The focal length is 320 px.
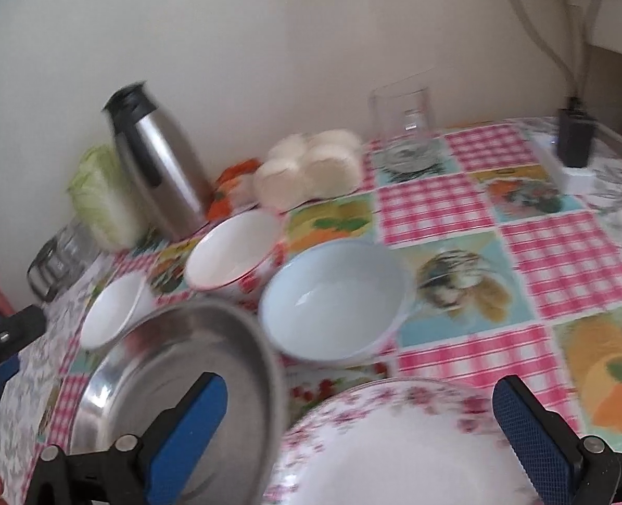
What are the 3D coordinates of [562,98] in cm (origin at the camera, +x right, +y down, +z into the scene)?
(49.0, -33.6, 44.6)

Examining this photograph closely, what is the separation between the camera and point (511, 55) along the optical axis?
428mm

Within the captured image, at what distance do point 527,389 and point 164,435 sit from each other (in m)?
0.11

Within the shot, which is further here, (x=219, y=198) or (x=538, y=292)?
(x=219, y=198)

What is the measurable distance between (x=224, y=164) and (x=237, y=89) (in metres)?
0.16

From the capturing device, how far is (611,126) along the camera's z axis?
0.41 meters

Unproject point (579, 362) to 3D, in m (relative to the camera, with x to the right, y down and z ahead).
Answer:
(0.195, 0.078, 0.163)

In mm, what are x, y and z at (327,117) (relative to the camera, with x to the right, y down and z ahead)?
(25, -256, 568)

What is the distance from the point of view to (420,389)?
0.598 ft

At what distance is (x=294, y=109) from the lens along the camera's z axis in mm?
565

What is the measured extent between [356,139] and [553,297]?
333 millimetres

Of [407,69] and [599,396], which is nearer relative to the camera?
[599,396]

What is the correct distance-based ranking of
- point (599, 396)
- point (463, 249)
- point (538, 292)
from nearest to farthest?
point (599, 396), point (538, 292), point (463, 249)

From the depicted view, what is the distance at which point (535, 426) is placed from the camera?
0.06 m

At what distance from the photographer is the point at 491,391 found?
18.1 centimetres

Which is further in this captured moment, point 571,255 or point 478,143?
point 478,143

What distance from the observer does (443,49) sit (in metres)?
0.46

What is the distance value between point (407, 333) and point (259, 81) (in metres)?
0.52

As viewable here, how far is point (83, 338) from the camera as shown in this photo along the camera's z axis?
31.1 centimetres

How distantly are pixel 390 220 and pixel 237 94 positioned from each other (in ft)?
1.34

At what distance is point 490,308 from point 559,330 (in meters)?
0.06

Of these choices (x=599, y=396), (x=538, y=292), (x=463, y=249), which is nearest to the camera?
(x=599, y=396)

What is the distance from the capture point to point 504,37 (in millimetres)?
409
